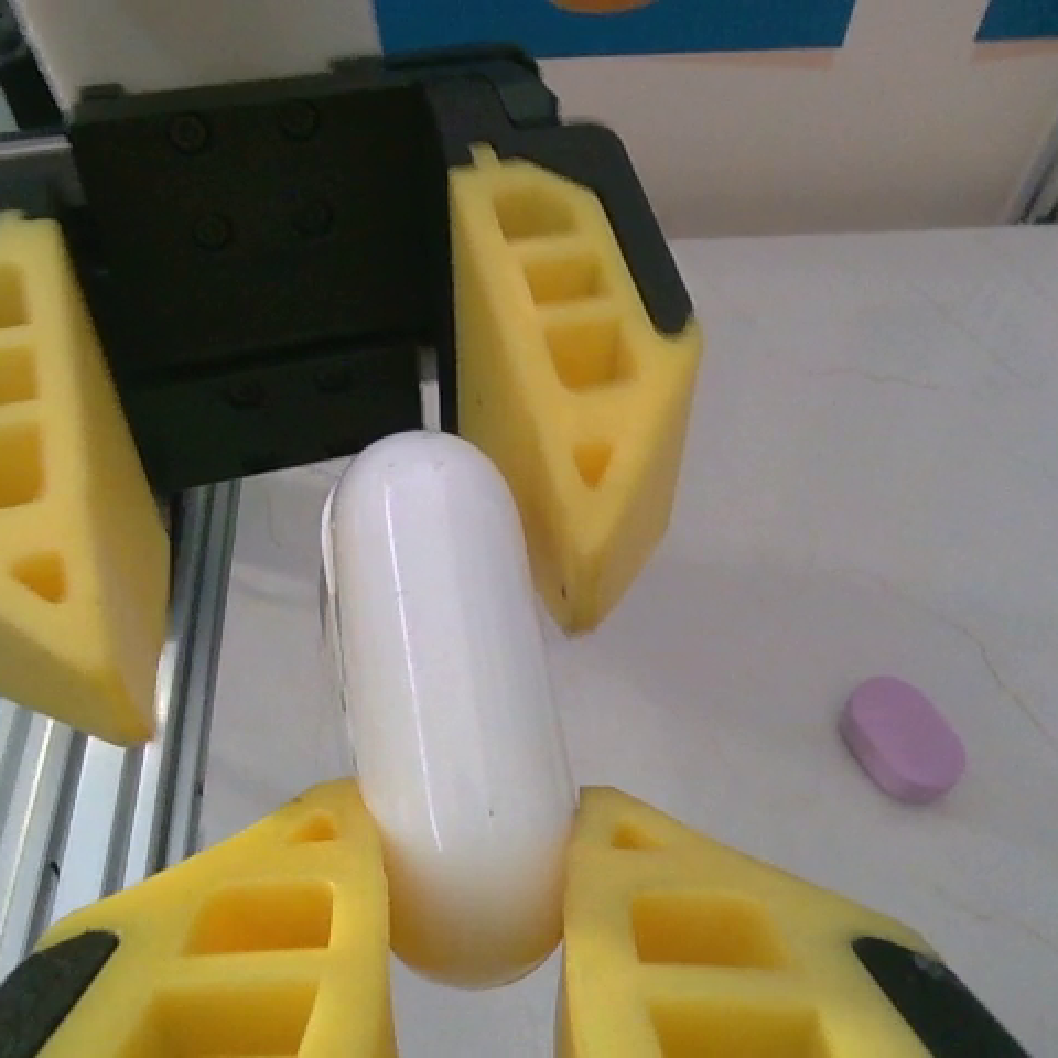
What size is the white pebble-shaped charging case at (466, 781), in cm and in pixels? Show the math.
True size ≈ 5.5 cm
Edge pixels: (394, 435), (508, 980)
Size in pixels = √((508 − 394)² + (980 − 435)²) = 557 px
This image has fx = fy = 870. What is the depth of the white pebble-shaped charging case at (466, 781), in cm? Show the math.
Distance = focal length × true size / size in pixels = 870 × 5.5 / 557 = 8.6 cm
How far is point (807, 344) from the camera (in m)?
0.638
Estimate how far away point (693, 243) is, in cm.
72.8
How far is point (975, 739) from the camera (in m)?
0.431
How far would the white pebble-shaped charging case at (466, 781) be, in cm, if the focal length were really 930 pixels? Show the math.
Distance = focal length × true size / size in pixels = 930 × 5.5 / 557 = 9.2 cm
